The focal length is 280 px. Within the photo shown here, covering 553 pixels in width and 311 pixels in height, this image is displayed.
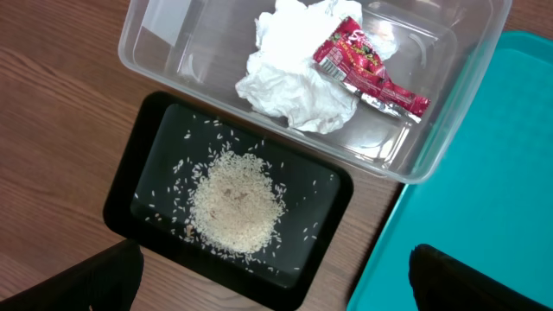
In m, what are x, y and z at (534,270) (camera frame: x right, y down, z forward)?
(0.303, 0.135, 0.329)

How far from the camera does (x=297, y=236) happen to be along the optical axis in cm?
36.2

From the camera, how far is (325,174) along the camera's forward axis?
354mm

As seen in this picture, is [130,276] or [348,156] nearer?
[130,276]

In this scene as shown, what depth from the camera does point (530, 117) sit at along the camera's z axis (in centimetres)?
32.2

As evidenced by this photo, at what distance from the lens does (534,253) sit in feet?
1.076

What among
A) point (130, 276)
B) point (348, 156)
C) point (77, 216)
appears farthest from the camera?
point (77, 216)

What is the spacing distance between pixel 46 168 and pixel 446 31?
565 mm

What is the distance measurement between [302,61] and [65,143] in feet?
1.165

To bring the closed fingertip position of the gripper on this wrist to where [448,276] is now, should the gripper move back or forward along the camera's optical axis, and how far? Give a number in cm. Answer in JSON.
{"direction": "back", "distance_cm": 2.0}

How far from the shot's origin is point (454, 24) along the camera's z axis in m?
0.321

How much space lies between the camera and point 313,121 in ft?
1.074

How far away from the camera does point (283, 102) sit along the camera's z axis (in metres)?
0.336

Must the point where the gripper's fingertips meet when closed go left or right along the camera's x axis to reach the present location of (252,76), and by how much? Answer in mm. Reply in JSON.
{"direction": "left", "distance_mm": 29}

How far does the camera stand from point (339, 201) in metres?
0.351

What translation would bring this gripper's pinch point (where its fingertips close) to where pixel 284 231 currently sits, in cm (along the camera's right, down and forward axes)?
(1.0, 6.3, 26.8)

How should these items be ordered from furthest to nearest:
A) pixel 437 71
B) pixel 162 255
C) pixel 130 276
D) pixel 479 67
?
pixel 162 255 → pixel 437 71 → pixel 479 67 → pixel 130 276

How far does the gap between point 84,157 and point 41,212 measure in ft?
0.366

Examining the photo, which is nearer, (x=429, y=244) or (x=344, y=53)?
(x=344, y=53)

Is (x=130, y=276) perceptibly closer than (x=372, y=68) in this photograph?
Yes

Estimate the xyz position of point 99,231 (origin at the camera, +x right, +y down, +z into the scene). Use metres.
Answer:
(-0.255, 0.107, 0.399)

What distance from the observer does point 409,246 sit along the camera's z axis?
0.345 metres

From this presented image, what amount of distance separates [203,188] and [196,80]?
0.142m

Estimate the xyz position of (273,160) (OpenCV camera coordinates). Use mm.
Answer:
(-5, 4, 360)

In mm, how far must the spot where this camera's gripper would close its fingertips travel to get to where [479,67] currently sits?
243

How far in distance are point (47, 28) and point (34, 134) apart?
0.503ft

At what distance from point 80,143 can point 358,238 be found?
1.324 ft
